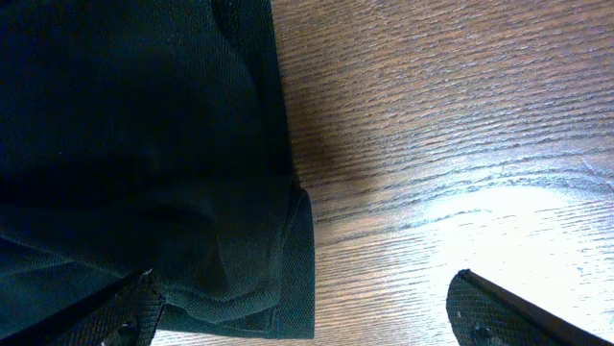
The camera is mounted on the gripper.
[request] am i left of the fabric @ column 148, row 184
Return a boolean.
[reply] false
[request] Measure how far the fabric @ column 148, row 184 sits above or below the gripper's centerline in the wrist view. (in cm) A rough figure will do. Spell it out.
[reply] up one centimetre
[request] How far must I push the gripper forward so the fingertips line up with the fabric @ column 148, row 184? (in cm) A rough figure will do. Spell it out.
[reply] five centimetres
